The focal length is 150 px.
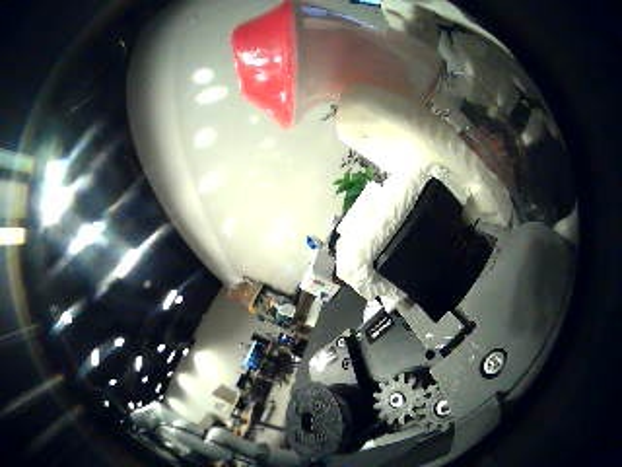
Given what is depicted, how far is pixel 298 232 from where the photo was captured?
3.637 feet

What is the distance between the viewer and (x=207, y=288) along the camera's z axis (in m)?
4.607

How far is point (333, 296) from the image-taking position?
76.1 centimetres

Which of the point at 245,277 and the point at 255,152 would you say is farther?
the point at 245,277

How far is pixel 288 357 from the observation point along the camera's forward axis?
3.322m

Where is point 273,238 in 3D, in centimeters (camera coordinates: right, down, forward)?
(-31.5, 6.5, 128.5)

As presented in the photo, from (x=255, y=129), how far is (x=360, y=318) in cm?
94.0

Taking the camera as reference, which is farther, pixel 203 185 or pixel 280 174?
pixel 203 185

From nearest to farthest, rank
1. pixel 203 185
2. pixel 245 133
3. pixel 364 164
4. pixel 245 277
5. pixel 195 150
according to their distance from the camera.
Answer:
pixel 364 164 → pixel 245 133 → pixel 195 150 → pixel 203 185 → pixel 245 277

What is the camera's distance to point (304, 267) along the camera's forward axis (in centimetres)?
145.2

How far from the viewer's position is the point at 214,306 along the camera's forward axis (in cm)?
479.9

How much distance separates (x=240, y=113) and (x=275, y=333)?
5.794 metres

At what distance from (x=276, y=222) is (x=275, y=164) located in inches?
18.54

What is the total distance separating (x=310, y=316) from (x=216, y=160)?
153.5 centimetres

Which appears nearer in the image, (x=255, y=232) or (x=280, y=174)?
(x=280, y=174)

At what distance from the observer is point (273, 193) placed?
931 mm

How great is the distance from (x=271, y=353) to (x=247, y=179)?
4.997 metres

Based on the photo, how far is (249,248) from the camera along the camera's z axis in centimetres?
160.9

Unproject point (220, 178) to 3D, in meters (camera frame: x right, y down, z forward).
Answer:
(-0.677, -0.407, 0.994)

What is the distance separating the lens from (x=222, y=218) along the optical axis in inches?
55.28

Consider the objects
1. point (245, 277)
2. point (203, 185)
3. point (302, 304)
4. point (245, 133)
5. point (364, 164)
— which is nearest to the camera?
point (364, 164)

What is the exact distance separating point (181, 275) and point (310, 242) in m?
4.712

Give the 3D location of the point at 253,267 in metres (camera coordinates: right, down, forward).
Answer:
(-0.788, 0.524, 2.010)
